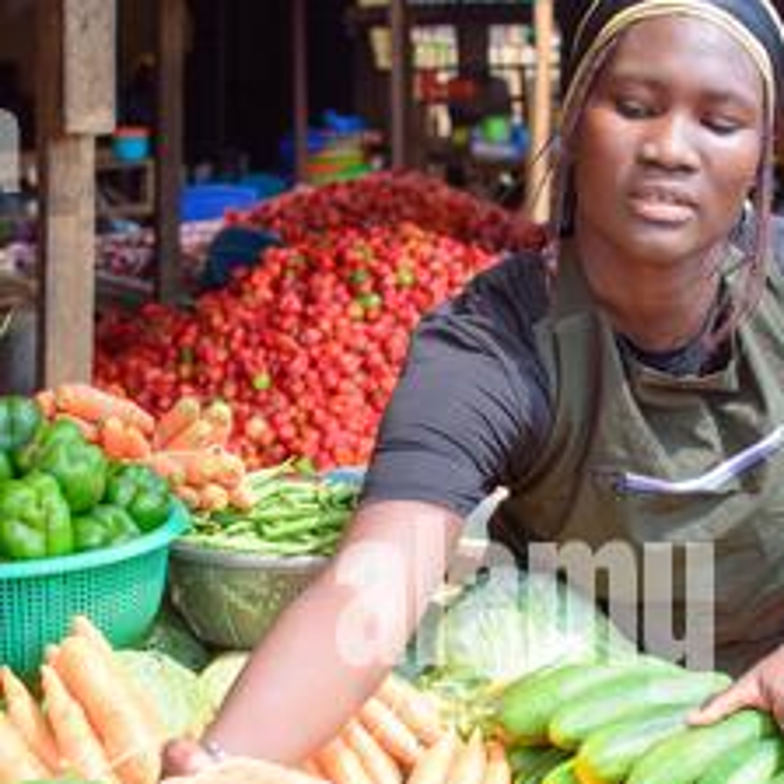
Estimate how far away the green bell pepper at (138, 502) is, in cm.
361.0
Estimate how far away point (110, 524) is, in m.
3.479
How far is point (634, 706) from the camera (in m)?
2.871
